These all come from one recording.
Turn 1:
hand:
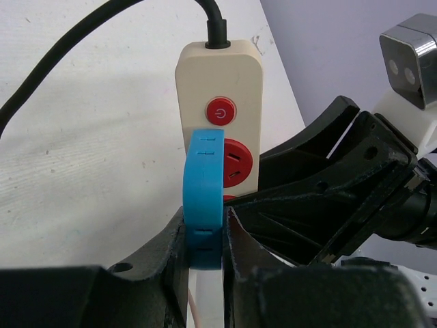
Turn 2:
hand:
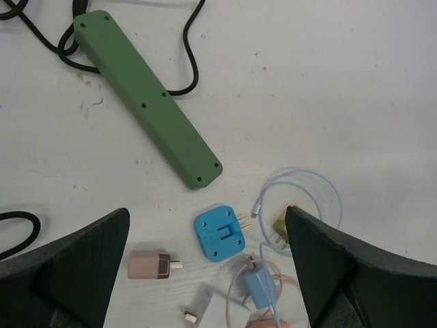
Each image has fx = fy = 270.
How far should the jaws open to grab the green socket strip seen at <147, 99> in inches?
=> About 2.0 in.
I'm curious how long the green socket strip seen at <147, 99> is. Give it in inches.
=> About 9.8 in.
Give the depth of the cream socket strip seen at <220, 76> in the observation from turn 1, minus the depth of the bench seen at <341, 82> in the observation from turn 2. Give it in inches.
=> -13.4 in.
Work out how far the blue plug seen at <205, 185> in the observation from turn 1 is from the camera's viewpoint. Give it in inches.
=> About 4.2 in.
